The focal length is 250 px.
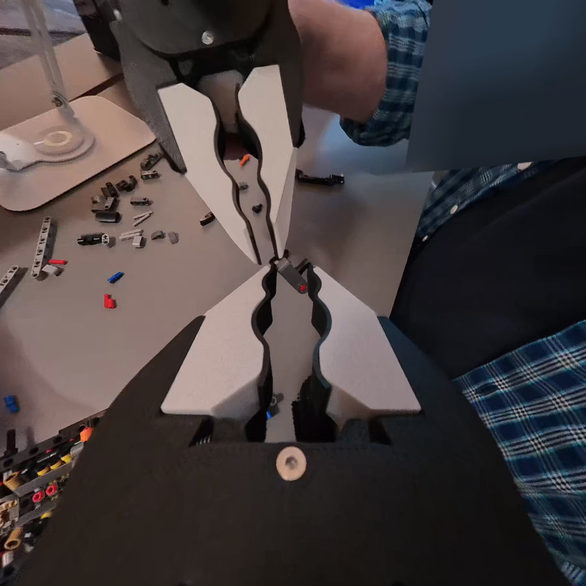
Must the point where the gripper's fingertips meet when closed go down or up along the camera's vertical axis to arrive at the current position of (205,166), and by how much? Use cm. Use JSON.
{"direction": "up", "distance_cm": 5.5}

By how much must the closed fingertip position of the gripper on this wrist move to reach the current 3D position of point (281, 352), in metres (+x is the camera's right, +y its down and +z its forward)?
(-0.013, 0.078, 0.108)

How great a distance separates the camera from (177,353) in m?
0.078

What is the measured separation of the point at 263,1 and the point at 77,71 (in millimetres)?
568

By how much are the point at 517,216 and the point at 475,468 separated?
0.744 ft

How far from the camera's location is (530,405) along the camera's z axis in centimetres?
15.5

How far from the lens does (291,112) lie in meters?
0.136

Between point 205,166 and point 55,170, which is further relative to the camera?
point 55,170

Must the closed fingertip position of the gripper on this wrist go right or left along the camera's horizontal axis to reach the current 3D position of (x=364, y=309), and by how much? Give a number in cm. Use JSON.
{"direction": "right", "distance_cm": 2.8}

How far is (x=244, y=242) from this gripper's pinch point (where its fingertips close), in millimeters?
34

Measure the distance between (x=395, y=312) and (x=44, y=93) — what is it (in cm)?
66.1

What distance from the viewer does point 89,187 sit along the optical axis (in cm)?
33.4

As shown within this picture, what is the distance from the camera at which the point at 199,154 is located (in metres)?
0.136

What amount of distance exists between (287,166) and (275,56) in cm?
5.4

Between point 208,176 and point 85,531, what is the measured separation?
0.144m

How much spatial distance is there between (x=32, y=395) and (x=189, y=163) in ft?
0.846

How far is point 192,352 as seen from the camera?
0.079 m

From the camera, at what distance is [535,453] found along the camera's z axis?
145 millimetres

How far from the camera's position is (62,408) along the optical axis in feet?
0.723

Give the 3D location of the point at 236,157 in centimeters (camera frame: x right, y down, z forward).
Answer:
(-4.6, -10.9, 19.9)

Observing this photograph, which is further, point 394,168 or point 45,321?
point 394,168

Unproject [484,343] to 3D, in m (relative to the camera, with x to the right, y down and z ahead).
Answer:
(0.152, 0.040, 0.195)

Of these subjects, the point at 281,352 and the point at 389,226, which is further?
the point at 389,226

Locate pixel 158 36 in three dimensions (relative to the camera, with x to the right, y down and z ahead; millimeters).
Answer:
(-65, -124, 119)

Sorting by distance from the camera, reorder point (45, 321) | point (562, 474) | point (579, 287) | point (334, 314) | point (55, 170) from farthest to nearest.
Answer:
point (55, 170), point (45, 321), point (579, 287), point (562, 474), point (334, 314)

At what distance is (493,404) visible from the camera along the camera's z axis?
0.173 m

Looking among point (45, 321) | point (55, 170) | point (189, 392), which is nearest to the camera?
point (189, 392)
